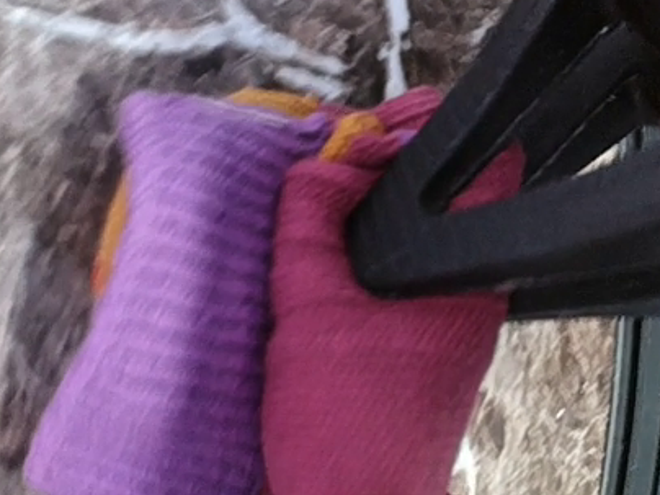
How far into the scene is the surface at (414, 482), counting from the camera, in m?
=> Looks like 0.075 m.
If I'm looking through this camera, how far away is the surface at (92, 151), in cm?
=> 9.0 cm.
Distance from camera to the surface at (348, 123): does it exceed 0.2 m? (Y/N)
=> N
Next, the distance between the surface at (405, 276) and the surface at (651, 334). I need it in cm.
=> They're about 14.5 cm apart.
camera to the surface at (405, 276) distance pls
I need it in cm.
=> The depth is 7.9 cm.
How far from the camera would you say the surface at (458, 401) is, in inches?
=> It's roughly 3.1 in from the lens.
